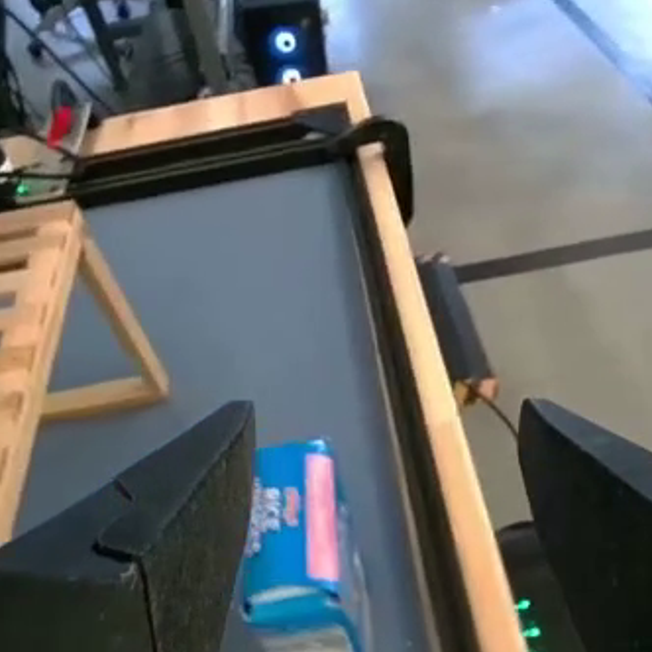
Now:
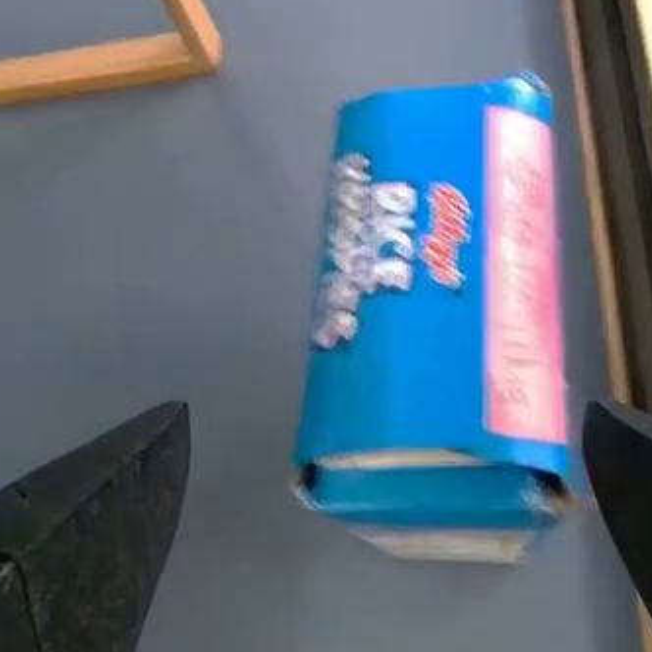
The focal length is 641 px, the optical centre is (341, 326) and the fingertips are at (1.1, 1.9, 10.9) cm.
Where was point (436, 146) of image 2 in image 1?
[288, 471]
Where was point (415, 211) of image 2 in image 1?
[280, 498]
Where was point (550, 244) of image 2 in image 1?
[332, 508]
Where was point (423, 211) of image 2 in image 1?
[282, 498]
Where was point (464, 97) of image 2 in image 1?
[297, 449]
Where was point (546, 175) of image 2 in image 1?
[331, 481]
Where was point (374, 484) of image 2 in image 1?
[271, 607]
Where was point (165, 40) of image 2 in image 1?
[135, 381]
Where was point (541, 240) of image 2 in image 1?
[328, 507]
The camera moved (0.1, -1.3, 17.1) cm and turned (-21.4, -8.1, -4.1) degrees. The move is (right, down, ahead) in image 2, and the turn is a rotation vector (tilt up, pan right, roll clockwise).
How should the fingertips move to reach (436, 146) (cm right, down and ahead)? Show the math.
Match in image 1: (288, 471)
Lens distortion: small
Corrected for the turn = (288, 471) rotated by (21.4, 8.1, 4.1) degrees = (378, 227)
Disparity in y = 227 - 146 = 81 px
Pixels from centre = 227 - 326 = -99 px
Depth = (focal length × move down - pixels from centre × move ahead) / disparity = (641 × (-1.3) - (-99) × 17.1) / 81 = (-833.3 - (-1692.9)) / 81 = 859.6 / 81 = 10.6 cm
Right of the camera = (x - centre x) × depth / focal length = (436 - 341) × 10.6 / 641 = 1.6 cm
Down from the camera = (y - centre y) × depth / focal length = (146 - 326) × 10.6 / 641 = -3.0 cm
Offset = (right, down, depth) - fingertips = (1.6, -3.0, 10.6) - (1.1, 1.9, 10.9) = (0.5, -4.9, -0.3) cm
Is that point where the fingertips would close? no
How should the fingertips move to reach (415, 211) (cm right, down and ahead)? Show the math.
Match in image 1: (280, 498)
Lens distortion: too large to triangulate
Depth ≈ 9.8 cm
Right of the camera = (x - centre x) × depth / focal length = (415 - 341) × 9.8 / 641 = 1.1 cm
Down from the camera = (y - centre y) × depth / focal length = (211 - 326) × 9.8 / 641 = -1.8 cm
Offset = (right, down, depth) - fingertips = (1.1, -1.8, 9.8) - (1.1, 1.9, 10.9) = (0.0, -3.7, -1.1) cm
Is that point where the fingertips would close? no
